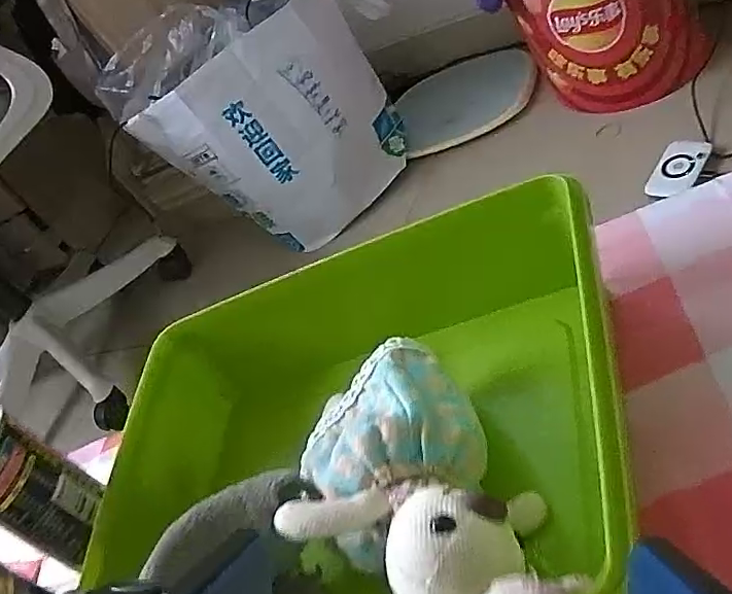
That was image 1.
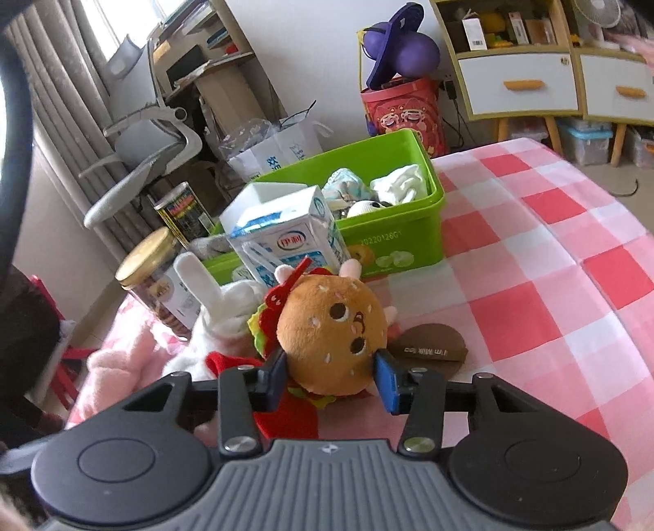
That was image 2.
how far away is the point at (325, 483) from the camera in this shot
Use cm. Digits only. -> 4.6
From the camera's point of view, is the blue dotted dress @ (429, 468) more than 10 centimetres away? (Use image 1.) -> Yes.
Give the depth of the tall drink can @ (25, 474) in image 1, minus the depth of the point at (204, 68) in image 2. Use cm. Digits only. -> -53.7
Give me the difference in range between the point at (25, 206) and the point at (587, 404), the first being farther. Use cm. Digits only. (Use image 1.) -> 134.0
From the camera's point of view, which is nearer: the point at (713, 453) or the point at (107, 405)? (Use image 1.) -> point at (713, 453)
